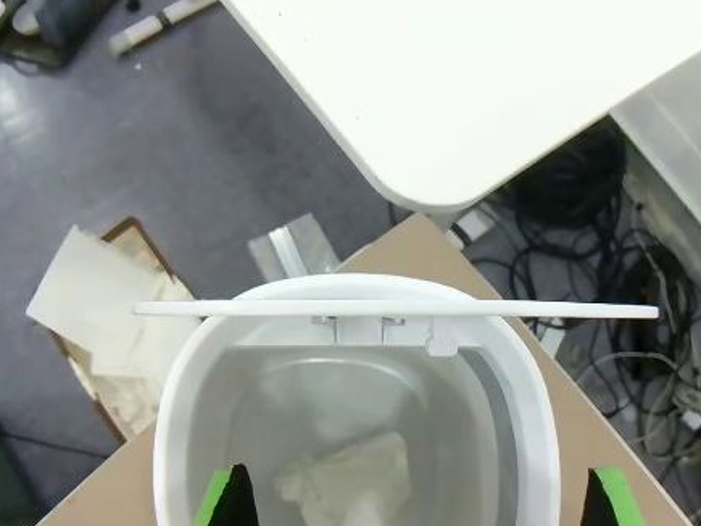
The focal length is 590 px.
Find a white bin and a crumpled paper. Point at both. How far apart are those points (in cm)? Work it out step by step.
White bin: pixel (186, 412), depth ≈ 17.3 cm
Crumpled paper: pixel (345, 494), depth ≈ 29.1 cm
Difference across the image ≈ 7.0 cm
Depth difference = 29.1 - 17.3 = 11.8 cm
Straight-line distance = sqrt(difference across the image^2 + depth difference^2) = sqrt(7.0^2 + 11.8^2) = 13.7 cm
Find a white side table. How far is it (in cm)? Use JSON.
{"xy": [452, 28], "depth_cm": 39.9}
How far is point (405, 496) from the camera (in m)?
0.30
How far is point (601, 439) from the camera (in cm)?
34.8
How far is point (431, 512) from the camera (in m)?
0.30
